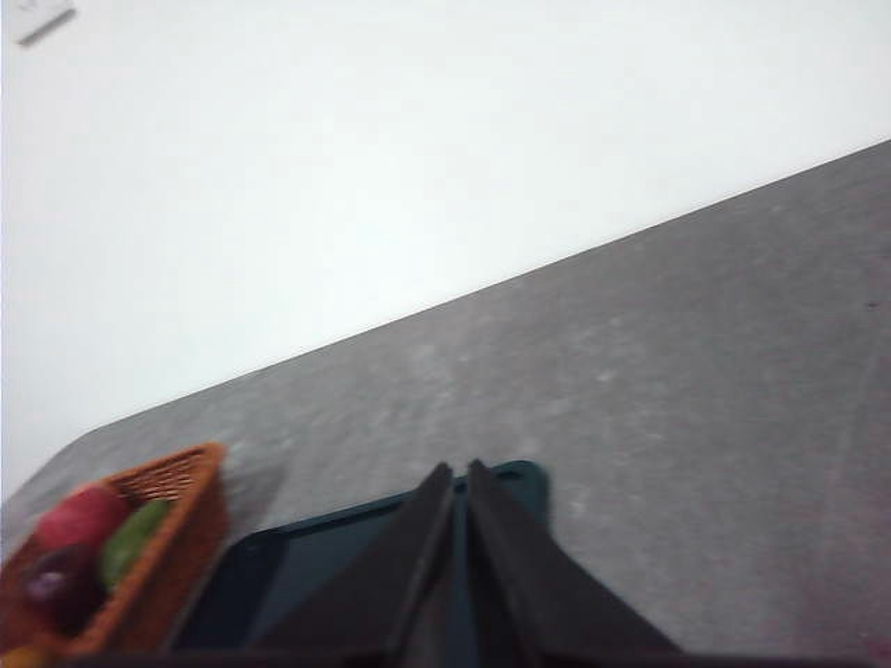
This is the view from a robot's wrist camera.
how much left or right till im lined up with the plate @ (280, 571)
(Unit: m) Use a full sentence.
For the fingers to line up with the plate @ (280, 571), the hand should shift 0.126m to the left.

After a 0.12m push forward along its pointing axis, is the end effector still shy of the plate @ (280, 571)?
Yep

The plate @ (280, 571): how far above or below the gripper axis, as the wrist camera sees it, in m? Use a full sentence.
In the eye-in-hand camera, the up/down gap between the gripper's aim and the plate @ (280, 571) is 0.249m down.

